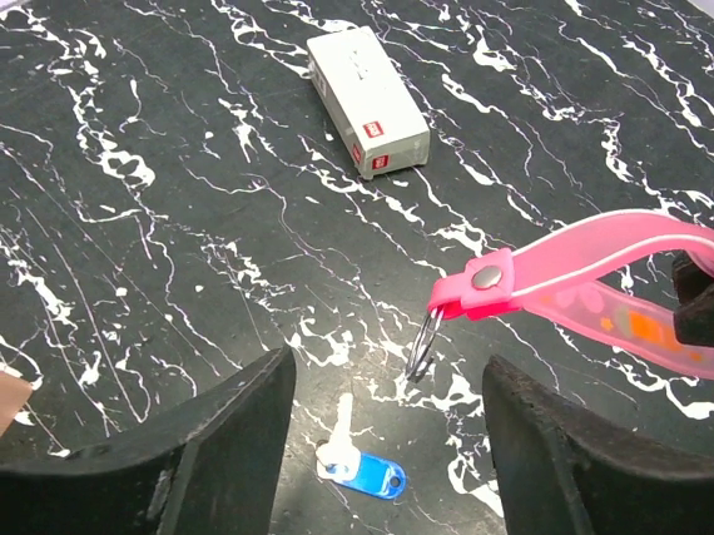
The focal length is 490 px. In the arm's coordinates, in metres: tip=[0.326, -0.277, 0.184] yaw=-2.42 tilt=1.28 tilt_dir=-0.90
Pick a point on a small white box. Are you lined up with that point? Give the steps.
Small white box: pixel (382, 128)
Where the gripper would land if it went straight down: (347, 440)
Offset right in the picture ≈ 0.014 m
Offset up in the picture ≈ 0.211 m
Picture right, in the arm's axes = (cos(yaw), sin(yaw)) = (cos(-2.42), sin(-2.42)) = (-0.751, -0.661)
Picture up, in the arm's axes = (-sin(yaw), cos(yaw)) = (0.661, -0.751)
Move = offset right * picture right + offset up * picture up = 0.014 * (-0.751, -0.661) + 0.211 * (0.661, -0.751) = (0.129, -0.168) m
Target = tip + move = (0.326, -0.277) + (0.129, -0.168) = (0.455, -0.445) m
Length of the move = sqrt(0.129^2 + (-0.168)^2) = 0.212 m
Lined up (within 0.02 m)? 0.212 >= 0.02, so no
